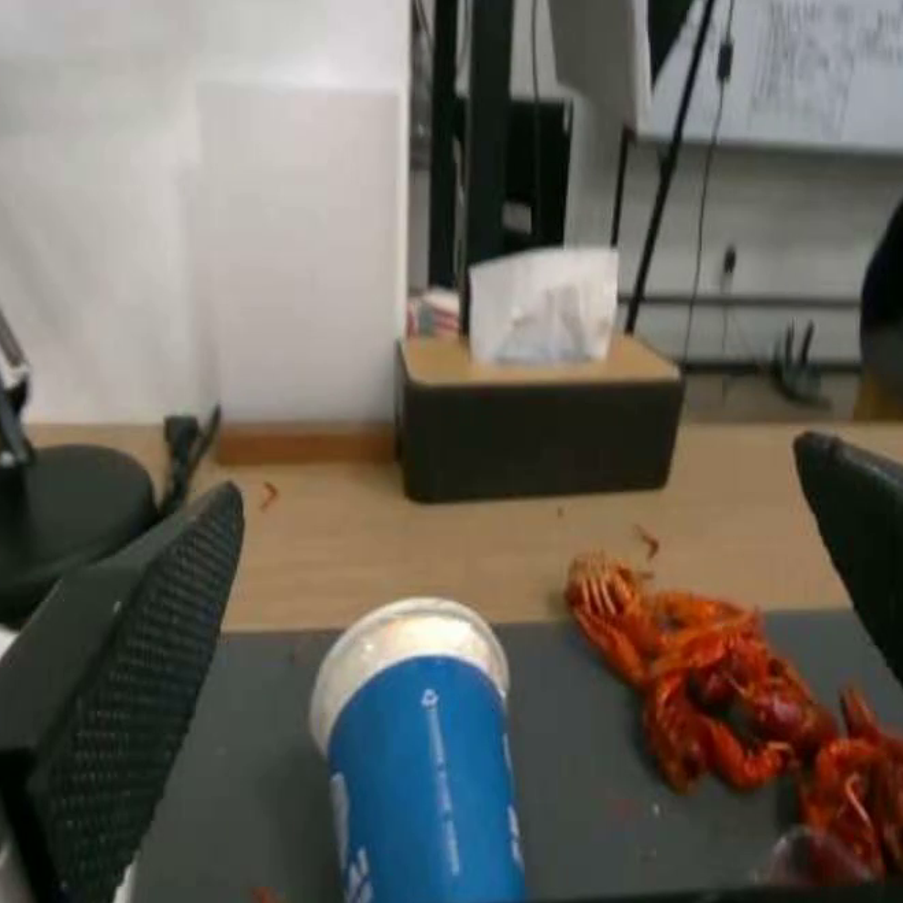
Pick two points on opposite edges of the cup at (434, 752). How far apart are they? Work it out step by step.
Physical span ≈ 7.4 cm
Edge pixels: (325, 761), (509, 747)
Apparent span = √((509 − 325)² + (761 − 747)²) = 185 px
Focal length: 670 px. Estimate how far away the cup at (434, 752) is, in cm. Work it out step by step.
Depth = focal length × physical span / apparent span = 670 × 7.4 / 185 = 26.8 cm
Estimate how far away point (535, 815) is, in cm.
32.1
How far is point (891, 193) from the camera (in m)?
2.74
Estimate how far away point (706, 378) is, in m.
2.86
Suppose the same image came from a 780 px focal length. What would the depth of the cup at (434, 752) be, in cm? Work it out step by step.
Depth = focal length × physical span / apparent span = 780 × 7.4 / 185 = 31.2 cm
